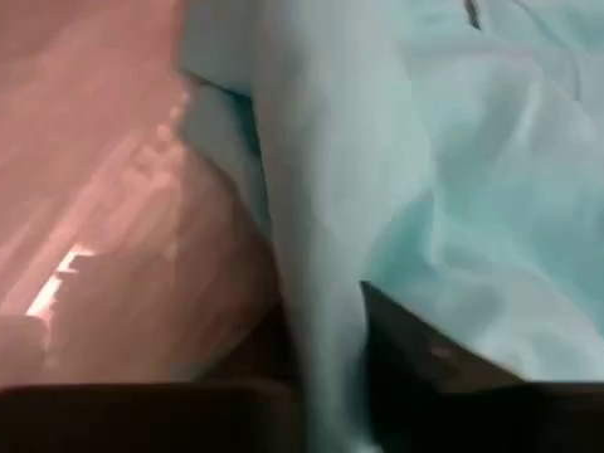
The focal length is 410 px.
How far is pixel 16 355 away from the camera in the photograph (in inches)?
4.40

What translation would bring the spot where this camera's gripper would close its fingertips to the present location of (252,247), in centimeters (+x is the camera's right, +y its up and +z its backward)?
(-2.6, 1.3, -3.6)

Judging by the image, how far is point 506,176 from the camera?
190mm

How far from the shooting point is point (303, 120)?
13.5cm

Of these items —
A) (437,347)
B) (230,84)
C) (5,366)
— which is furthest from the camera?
(230,84)

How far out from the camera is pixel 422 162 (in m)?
0.17

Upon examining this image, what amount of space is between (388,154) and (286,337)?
0.10 metres

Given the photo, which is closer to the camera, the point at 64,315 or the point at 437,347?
the point at 437,347

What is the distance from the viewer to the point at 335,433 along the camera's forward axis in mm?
82

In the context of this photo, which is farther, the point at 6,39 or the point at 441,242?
the point at 441,242

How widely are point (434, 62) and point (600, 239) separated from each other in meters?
0.12

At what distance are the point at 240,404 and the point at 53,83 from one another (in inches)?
5.18

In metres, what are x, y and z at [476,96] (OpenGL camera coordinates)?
(0.081, 0.060, -0.190)

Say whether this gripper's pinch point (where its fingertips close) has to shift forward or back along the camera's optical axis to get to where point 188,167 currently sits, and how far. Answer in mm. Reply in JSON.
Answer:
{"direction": "forward", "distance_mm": 32}

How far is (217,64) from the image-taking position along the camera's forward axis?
0.15 metres

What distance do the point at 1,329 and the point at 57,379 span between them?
0.068 ft

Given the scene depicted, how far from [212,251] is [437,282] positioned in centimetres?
9.0

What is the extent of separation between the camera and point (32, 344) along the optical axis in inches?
4.47

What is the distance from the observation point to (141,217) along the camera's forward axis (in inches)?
5.18

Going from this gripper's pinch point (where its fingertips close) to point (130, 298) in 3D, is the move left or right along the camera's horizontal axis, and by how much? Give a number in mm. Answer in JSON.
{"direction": "left", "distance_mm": 62}

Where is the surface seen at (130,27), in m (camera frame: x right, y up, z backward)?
(-0.059, 0.069, -0.139)

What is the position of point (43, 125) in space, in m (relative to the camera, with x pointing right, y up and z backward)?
(-0.080, 0.031, -0.123)

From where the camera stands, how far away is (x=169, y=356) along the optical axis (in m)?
0.13

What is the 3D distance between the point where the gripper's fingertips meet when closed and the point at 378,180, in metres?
0.06

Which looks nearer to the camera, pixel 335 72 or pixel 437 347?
pixel 437 347

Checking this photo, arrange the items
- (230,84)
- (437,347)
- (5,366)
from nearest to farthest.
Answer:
(437,347), (5,366), (230,84)
